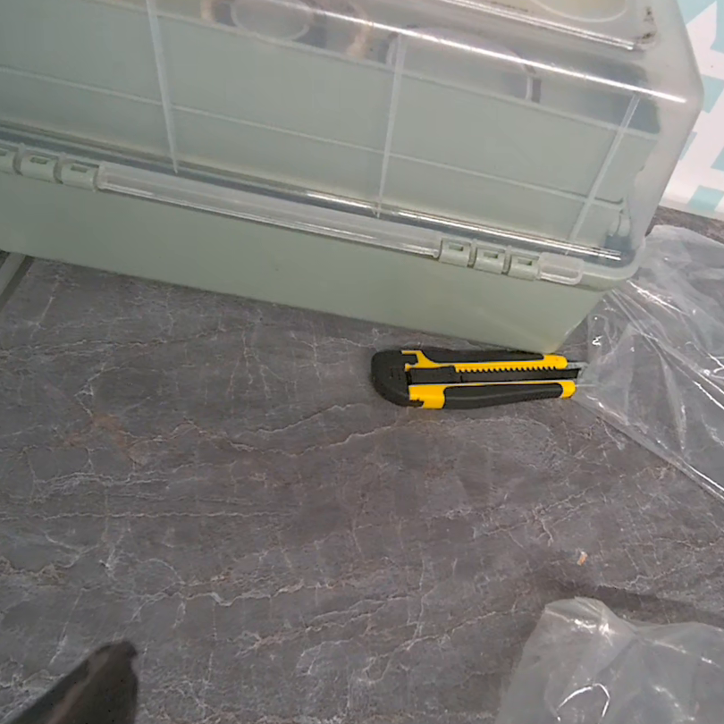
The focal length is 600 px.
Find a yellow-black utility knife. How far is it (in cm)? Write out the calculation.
Location: (474, 379)
Opposite edges: (371, 378), (577, 378)
Size in pixels = 577 − 371 = 206 px
Actual size ≈ 14.8 cm
Depth = focal length × actual size ÷ size in pixels = 600 × 14.8 ÷ 206 = 43.1 cm
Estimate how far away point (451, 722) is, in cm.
30.6
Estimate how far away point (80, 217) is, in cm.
35.2
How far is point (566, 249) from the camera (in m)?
0.34
